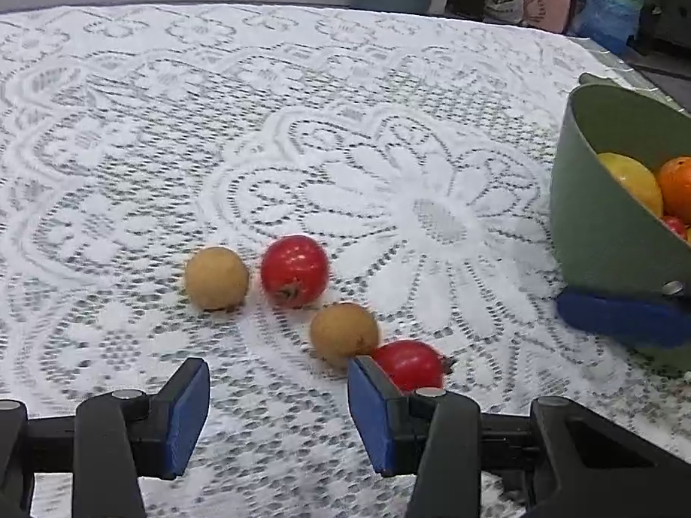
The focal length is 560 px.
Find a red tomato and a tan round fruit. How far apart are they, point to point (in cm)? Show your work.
Red tomato: pixel (295, 271), depth ≈ 23.0 cm
Tan round fruit: pixel (215, 277), depth ≈ 22.3 cm
Gap in the image plane ≈ 3.2 cm
Depth gap = 23.0 - 22.3 = 0.7 cm
Distance = √(gap in the image plane² + depth gap²) = √(3.2² + 0.7²) = 3.3 cm
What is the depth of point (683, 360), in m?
0.223
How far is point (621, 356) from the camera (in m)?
0.248
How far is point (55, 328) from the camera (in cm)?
21.3
